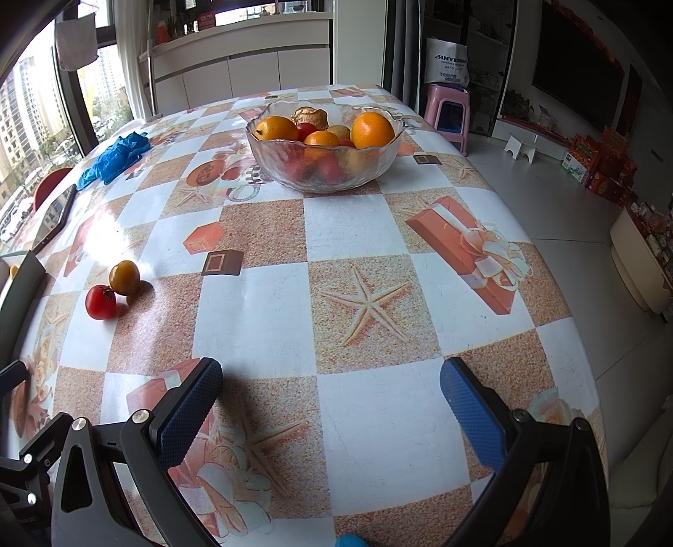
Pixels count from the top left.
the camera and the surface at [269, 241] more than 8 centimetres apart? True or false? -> True
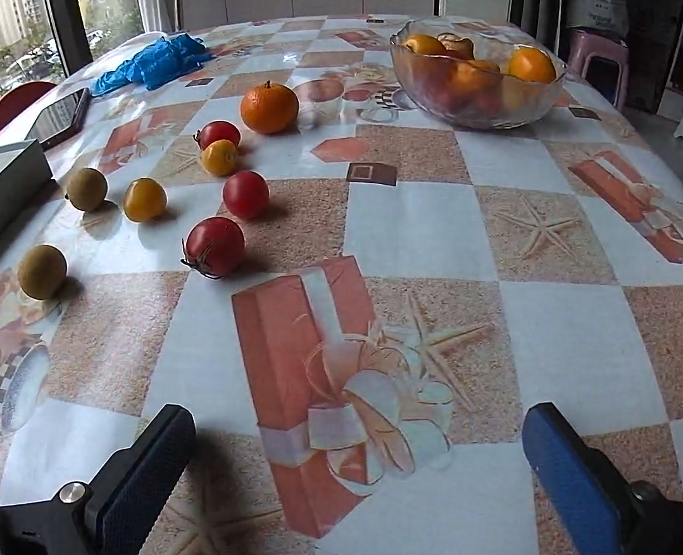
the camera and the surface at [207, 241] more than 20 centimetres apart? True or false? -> False
